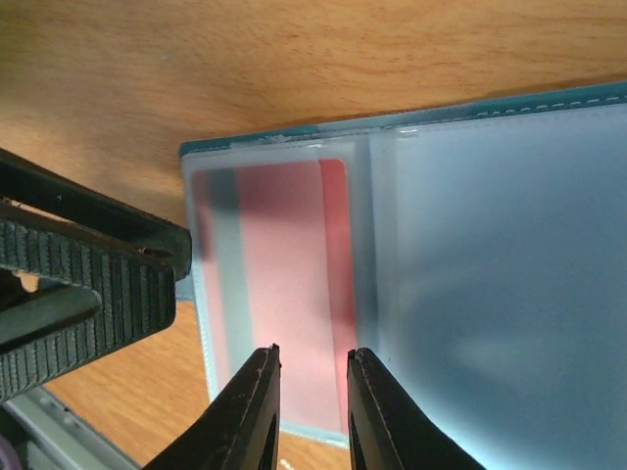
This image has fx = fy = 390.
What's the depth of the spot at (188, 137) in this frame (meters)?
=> 0.14
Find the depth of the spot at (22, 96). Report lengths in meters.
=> 0.20
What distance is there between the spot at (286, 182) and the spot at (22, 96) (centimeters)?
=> 17
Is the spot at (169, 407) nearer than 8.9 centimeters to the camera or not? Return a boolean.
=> false
